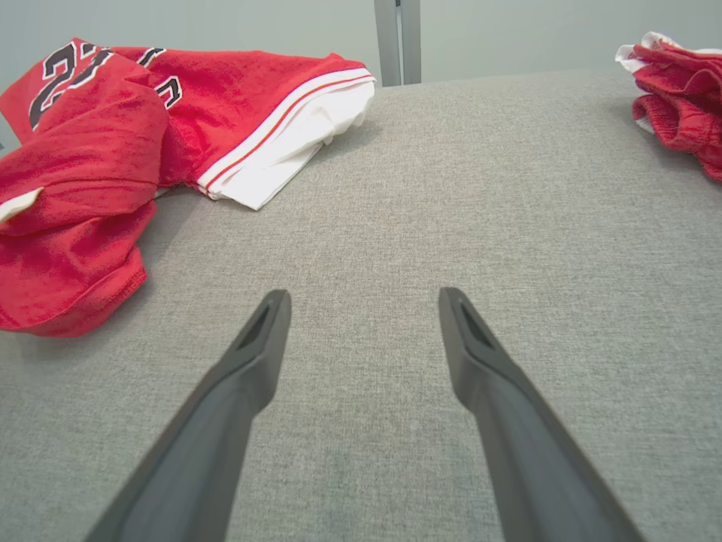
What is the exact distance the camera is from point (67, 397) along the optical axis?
191mm

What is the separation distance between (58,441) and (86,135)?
0.563ft

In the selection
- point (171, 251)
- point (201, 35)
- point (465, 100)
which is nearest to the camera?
point (171, 251)

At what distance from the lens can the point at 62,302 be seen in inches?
7.48

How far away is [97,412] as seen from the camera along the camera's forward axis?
7.24 inches

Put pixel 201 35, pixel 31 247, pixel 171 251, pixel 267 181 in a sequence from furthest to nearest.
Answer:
1. pixel 201 35
2. pixel 267 181
3. pixel 171 251
4. pixel 31 247

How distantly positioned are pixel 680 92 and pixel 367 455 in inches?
11.36

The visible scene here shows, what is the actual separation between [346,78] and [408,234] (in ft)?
0.484

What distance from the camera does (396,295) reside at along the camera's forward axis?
0.199 m

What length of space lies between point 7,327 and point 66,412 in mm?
52

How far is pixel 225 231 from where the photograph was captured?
25.2 centimetres

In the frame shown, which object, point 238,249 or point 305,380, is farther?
point 238,249

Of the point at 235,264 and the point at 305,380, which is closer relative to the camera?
the point at 305,380

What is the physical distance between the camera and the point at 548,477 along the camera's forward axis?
60 millimetres

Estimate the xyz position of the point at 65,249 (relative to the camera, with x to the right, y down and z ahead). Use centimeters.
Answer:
(-16.2, -1.2, 19.5)

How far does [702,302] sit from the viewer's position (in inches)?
6.98

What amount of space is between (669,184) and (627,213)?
0.147 ft

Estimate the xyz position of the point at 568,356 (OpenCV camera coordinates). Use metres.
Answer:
(0.093, 0.039, 0.169)

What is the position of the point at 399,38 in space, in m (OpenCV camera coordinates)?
(0.069, -0.413, 0.654)

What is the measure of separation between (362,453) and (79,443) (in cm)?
14.3

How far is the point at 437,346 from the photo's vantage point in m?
0.179

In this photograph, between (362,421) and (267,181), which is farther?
(267,181)

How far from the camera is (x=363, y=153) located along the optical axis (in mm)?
297
